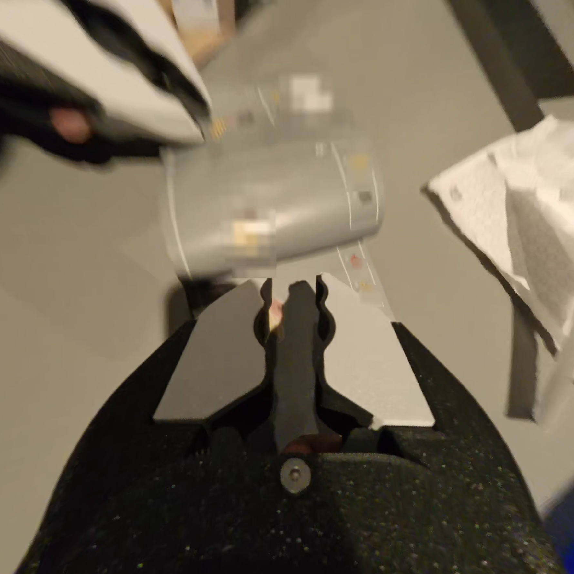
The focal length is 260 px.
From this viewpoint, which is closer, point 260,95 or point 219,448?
point 219,448

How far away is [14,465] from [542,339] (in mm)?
344

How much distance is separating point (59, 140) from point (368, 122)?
0.231 metres

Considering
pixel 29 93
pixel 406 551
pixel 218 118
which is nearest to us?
pixel 406 551

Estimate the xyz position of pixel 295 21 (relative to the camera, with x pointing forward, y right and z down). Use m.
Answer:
(0.245, 0.009, -0.239)

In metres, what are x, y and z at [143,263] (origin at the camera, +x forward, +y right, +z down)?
(0.169, -0.090, -0.014)

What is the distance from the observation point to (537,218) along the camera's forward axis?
188 mm

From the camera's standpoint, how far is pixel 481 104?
0.255 meters

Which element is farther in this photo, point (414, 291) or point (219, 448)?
point (414, 291)

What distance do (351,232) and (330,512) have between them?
0.484 feet

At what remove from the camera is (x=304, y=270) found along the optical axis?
17.9cm

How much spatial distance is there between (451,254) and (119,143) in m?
0.258

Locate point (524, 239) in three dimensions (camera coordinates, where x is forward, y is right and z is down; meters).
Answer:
(0.198, 0.184, -0.036)

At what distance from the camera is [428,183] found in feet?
0.721

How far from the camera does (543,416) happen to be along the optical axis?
0.166 m

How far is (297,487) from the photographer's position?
51 mm

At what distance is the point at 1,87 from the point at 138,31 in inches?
2.69

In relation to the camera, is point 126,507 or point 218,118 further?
point 218,118

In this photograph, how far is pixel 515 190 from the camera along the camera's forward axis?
0.203m

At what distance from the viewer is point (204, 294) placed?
16.6 centimetres

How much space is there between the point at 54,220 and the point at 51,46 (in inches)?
3.52

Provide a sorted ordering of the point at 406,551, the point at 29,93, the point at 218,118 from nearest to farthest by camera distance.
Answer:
the point at 406,551, the point at 29,93, the point at 218,118

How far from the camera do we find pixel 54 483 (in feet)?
0.434
